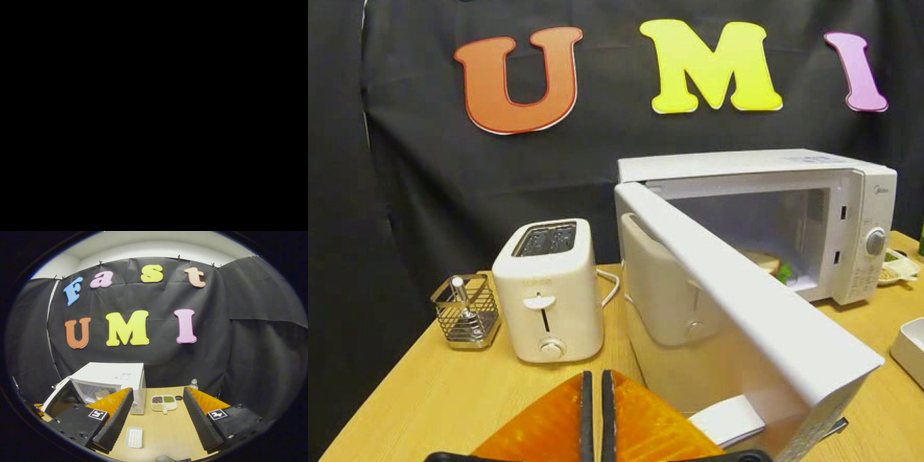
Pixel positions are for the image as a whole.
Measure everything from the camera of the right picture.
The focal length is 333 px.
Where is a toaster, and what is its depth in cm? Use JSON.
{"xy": [548, 289], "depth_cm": 35.6}
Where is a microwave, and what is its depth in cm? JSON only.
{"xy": [776, 217], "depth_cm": 53.2}
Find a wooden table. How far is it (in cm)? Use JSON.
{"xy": [431, 406], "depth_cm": 30.6}
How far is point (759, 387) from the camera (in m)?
0.094
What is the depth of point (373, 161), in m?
0.633
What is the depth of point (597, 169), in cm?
72.5
